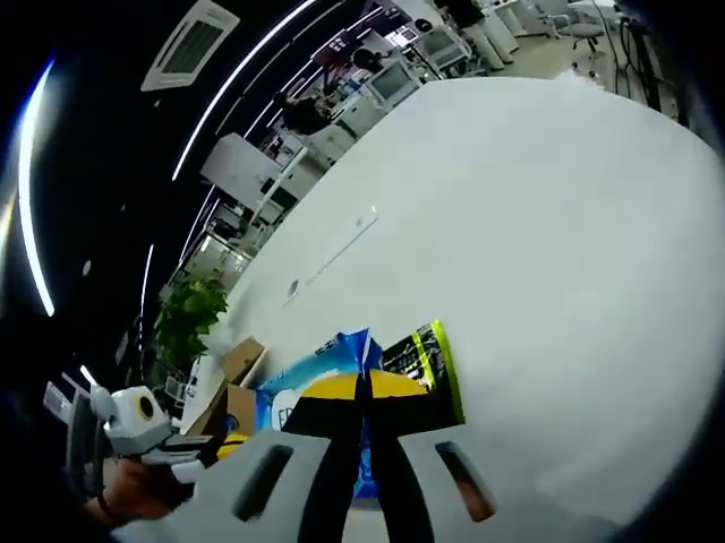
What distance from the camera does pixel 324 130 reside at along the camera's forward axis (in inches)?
89.93

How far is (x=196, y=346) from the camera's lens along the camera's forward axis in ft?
1.829

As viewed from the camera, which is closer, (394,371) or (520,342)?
(520,342)

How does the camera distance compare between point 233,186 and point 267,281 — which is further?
point 233,186

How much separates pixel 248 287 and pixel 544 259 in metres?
0.974

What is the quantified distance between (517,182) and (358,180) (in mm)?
427

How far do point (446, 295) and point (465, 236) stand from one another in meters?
0.071

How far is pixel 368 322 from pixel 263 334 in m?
0.360

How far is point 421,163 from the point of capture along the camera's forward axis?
396mm

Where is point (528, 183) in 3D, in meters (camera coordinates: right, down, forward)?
(0.181, -0.092, 0.206)

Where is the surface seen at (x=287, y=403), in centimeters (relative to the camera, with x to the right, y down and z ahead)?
(-6.2, 11.0, 16.3)

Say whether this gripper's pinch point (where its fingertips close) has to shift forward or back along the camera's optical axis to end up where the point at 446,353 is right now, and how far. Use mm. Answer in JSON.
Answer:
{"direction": "forward", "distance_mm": 58}

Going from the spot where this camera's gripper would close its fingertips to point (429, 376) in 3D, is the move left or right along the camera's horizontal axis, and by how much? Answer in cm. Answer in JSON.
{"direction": "right", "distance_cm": 4.5}

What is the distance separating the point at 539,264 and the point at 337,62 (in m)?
6.082

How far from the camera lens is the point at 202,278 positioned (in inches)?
27.32

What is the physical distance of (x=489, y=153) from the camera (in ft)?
0.898

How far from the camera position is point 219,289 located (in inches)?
28.53

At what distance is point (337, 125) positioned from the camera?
2382mm

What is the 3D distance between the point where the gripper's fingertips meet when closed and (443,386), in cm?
8.0

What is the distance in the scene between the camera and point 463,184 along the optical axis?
286 mm

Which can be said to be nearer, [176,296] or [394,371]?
[394,371]

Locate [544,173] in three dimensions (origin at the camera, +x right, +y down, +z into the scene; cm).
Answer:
(19.9, -10.4, 19.3)

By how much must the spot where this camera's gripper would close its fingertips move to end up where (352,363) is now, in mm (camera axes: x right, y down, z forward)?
(-18, 1, 4)

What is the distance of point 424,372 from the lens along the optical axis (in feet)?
0.625

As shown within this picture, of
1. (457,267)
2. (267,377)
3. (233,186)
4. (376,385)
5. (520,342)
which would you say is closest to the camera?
(376,385)

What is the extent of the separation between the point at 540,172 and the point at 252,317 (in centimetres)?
75.9

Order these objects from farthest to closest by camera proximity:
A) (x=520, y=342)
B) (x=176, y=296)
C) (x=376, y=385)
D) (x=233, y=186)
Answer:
(x=233, y=186) > (x=176, y=296) > (x=520, y=342) > (x=376, y=385)
